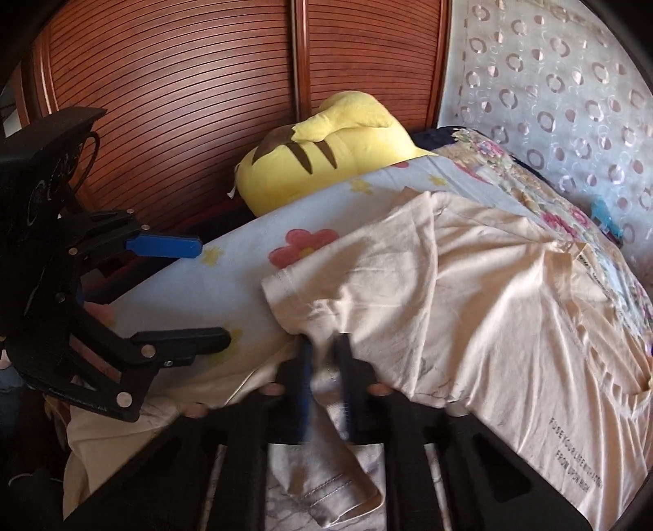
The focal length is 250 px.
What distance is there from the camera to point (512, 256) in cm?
19.1

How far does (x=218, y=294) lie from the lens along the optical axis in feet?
0.546

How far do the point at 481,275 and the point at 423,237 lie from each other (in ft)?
0.193

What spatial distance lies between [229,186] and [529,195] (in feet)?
3.589

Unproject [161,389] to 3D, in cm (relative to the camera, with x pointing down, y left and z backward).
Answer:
(6.9, 10.3, -12.3)

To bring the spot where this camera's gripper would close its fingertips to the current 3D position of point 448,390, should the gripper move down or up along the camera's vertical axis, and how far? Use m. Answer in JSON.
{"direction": "down", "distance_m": 0.031}

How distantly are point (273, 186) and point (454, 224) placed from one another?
0.324 metres

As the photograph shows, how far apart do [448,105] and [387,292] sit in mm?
2225

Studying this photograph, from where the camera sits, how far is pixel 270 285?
0.166m

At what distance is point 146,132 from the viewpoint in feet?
1.412

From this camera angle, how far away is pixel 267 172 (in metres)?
0.419

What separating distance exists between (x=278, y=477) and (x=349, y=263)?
14.2 cm

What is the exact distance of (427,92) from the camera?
2.729ft

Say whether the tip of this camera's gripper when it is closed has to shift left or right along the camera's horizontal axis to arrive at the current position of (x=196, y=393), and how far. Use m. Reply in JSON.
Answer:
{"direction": "left", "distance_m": 0.076}

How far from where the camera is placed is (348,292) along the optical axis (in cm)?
15.8

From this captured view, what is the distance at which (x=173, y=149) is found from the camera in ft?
1.686

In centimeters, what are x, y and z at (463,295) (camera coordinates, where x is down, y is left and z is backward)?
(1.2, -10.4, -17.2)

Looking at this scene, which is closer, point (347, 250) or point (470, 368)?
point (470, 368)

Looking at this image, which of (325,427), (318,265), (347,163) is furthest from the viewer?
(347,163)

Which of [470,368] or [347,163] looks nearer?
[470,368]

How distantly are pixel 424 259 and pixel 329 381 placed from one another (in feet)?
0.371

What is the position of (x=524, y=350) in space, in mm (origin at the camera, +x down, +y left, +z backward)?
(54, -151, -144)

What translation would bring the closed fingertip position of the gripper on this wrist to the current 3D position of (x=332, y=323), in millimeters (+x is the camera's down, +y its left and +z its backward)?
(-12, -2, -11)

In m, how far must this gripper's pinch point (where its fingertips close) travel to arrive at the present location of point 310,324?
0.017

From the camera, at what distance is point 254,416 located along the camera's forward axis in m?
0.068

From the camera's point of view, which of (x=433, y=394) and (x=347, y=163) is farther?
(x=347, y=163)

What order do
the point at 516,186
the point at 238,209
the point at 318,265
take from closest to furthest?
the point at 318,265
the point at 238,209
the point at 516,186
